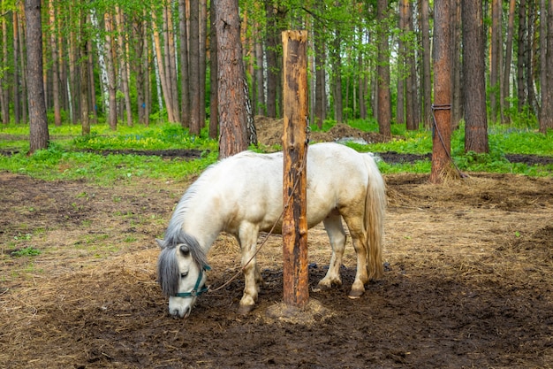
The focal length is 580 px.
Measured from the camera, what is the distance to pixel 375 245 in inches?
249

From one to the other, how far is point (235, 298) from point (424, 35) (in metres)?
24.3

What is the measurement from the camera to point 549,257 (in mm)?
7008

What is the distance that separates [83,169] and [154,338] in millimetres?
11209

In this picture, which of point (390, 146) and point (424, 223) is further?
point (390, 146)

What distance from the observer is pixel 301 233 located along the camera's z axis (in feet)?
18.0

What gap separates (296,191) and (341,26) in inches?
561

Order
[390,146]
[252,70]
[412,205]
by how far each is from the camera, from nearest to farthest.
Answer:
[412,205], [390,146], [252,70]

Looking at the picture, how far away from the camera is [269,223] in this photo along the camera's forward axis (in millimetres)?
5801

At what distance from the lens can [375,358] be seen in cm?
448

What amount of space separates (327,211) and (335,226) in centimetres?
53

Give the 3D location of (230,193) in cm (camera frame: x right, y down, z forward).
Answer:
(-45, 9, 561)

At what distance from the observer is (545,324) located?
5145 mm

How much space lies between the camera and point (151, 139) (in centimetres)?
2330

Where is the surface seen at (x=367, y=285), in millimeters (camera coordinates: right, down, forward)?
(1000, 1112, 6367)

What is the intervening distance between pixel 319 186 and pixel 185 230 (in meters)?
1.46

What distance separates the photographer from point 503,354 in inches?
180

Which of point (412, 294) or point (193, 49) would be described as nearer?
point (412, 294)

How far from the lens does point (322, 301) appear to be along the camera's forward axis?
5.91 m

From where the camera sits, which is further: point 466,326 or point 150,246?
point 150,246

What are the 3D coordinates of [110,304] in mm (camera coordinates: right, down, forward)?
(-1669, 1211, 5812)

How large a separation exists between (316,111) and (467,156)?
54.7 ft

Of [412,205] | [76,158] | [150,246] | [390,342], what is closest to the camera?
[390,342]
